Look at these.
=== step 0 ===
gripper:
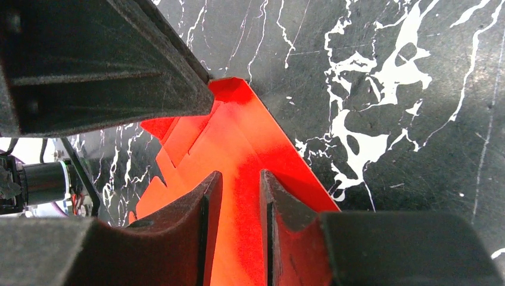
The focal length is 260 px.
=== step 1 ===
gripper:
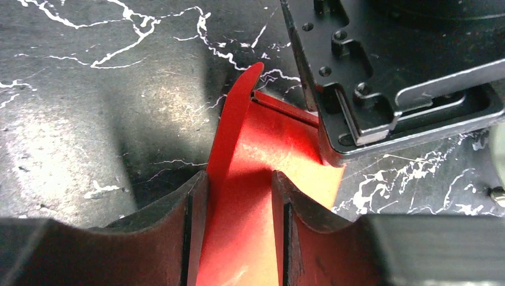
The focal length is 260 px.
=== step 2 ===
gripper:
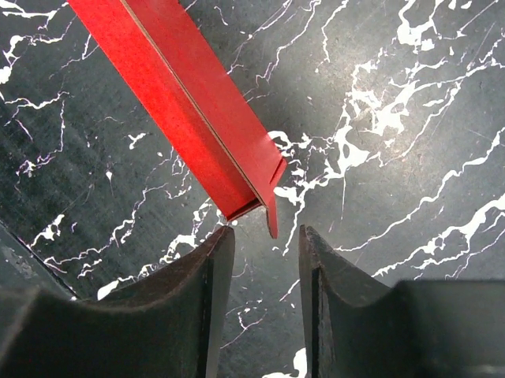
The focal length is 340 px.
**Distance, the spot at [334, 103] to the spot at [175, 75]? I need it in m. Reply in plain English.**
A string stretched from the spot at [334, 103] to the spot at [175, 75] would measure 0.119m.

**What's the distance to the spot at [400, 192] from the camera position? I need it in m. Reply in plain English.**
The range from the camera to the spot at [400, 192] is 0.229m.

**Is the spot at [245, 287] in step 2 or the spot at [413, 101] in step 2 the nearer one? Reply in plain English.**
Between the spot at [413, 101] in step 2 and the spot at [245, 287] in step 2, the nearer to the camera turns out to be the spot at [413, 101] in step 2.

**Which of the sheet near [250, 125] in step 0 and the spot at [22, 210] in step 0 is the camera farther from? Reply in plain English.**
As for the sheet near [250, 125] in step 0 and the spot at [22, 210] in step 0, the farther away is the spot at [22, 210] in step 0.

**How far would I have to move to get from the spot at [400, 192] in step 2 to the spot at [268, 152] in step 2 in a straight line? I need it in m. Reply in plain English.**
The distance of the spot at [400, 192] in step 2 from the spot at [268, 152] in step 2 is about 0.098m.

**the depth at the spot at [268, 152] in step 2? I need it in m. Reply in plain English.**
The camera sees the spot at [268, 152] in step 2 at a depth of 0.205m.

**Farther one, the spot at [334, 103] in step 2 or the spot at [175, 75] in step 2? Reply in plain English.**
In terms of distance to the camera, between the spot at [334, 103] in step 2 and the spot at [175, 75] in step 2 the larger belongs to the spot at [334, 103] in step 2.

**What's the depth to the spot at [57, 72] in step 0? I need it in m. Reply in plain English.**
The camera's distance to the spot at [57, 72] in step 0 comes out to 0.085m.

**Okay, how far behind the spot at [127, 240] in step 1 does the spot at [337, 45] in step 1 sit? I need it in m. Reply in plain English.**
The depth offset of the spot at [337, 45] in step 1 relative to the spot at [127, 240] in step 1 is 0.030m.

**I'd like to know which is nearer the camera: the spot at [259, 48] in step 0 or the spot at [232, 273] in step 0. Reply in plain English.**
Between the spot at [259, 48] in step 0 and the spot at [232, 273] in step 0, the one more in the foreground is the spot at [259, 48] in step 0.

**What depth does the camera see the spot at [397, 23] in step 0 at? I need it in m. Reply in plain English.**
In camera coordinates, the spot at [397, 23] in step 0 has a depth of 0.106m.

